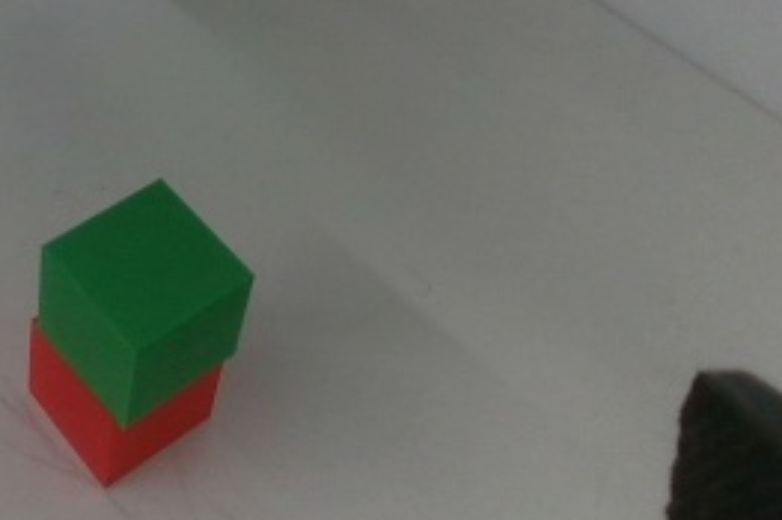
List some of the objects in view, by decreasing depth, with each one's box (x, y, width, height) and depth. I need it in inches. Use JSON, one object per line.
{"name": "red cube", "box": [30, 321, 190, 166], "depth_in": 18.6}
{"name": "green cube", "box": [39, 181, 214, 247], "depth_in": 16.6}

